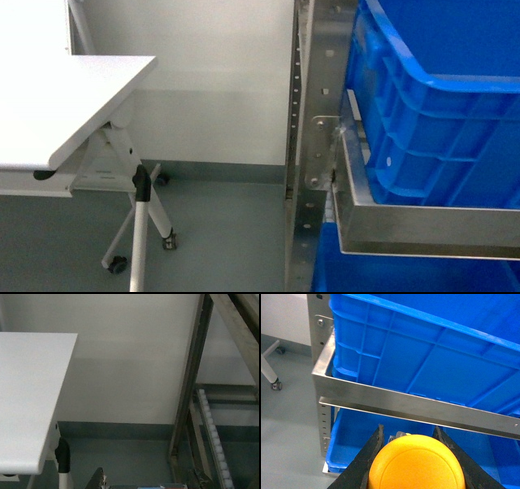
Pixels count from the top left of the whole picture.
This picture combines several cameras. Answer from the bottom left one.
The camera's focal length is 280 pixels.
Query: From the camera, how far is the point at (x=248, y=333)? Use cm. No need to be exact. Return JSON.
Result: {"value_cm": 66}
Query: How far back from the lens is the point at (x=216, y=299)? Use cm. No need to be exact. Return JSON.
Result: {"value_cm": 82}
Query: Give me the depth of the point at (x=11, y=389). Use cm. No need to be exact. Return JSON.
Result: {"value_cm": 57}
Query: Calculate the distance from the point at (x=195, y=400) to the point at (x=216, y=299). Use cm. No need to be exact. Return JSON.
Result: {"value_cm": 53}
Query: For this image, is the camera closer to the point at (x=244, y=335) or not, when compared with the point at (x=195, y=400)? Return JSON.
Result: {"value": true}
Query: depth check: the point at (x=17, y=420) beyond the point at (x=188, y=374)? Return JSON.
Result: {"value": false}
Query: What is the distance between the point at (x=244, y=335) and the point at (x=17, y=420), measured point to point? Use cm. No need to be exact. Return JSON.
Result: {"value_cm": 51}
